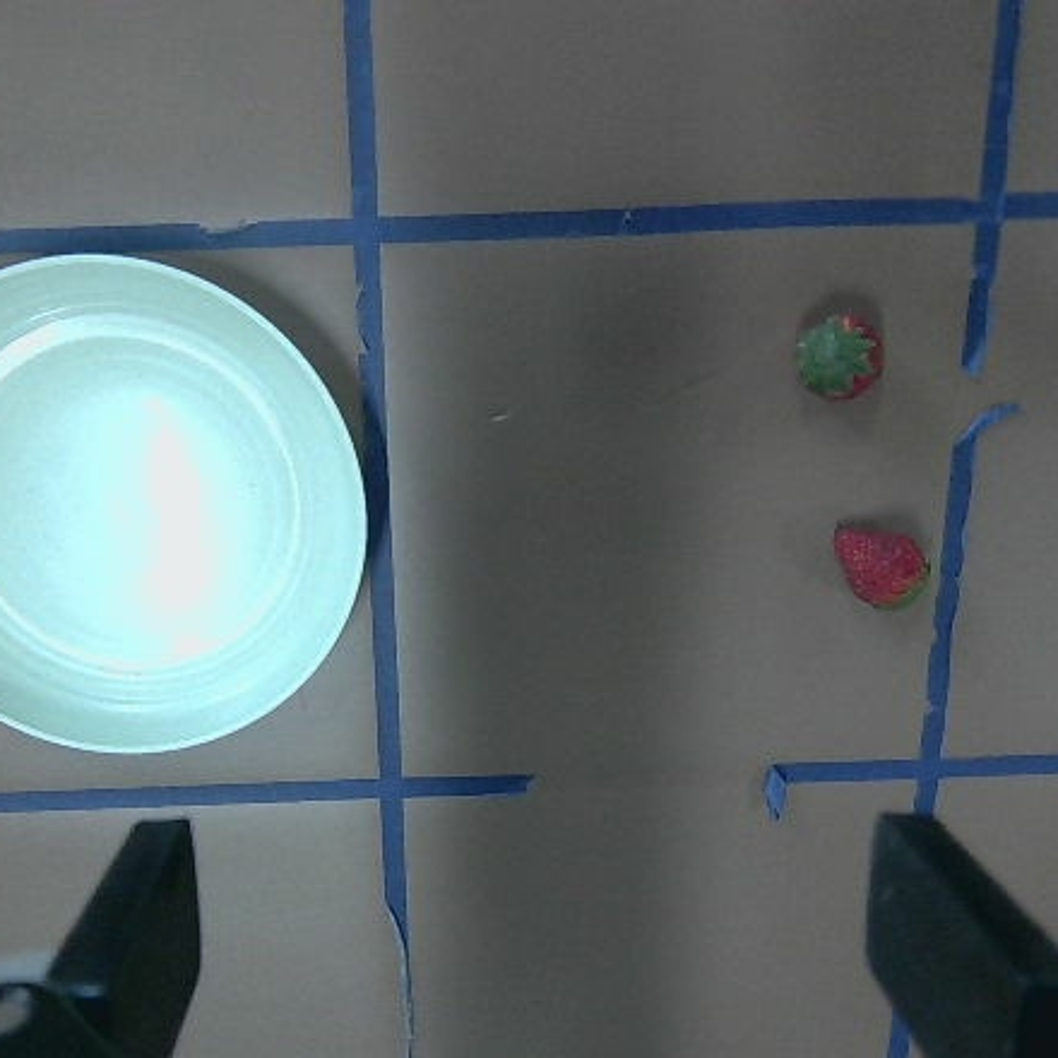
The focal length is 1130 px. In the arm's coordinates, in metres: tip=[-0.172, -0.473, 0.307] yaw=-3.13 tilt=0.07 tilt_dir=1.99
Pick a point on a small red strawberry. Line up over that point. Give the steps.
Small red strawberry: at (888, 571)
Where the gripper would land: (473, 464)
Error right in the picture ≈ 0.164 m
Error up in the picture ≈ -0.041 m
Picture right, in the arm's axes = (cos(yaw), sin(yaw)) = (cos(-3.13), sin(-3.13)) = (-1.000, -0.012)
Picture up, in the arm's axes = (-sin(yaw), cos(yaw)) = (0.012, -1.000)
Move = error right × picture right + error up × picture up = 0.164 × (-1.000, -0.012) + (-0.041) × (0.012, -1.000) = (-0.164, 0.039) m
Target = tip + move = (-0.172, -0.473) + (-0.164, 0.039) = (-0.336, -0.434) m
Length of the move = √((-0.164)² + 0.039²) = 0.169 m
Lined up before moving (within 0.02 m)? 0.169 ≥ 0.02, so no
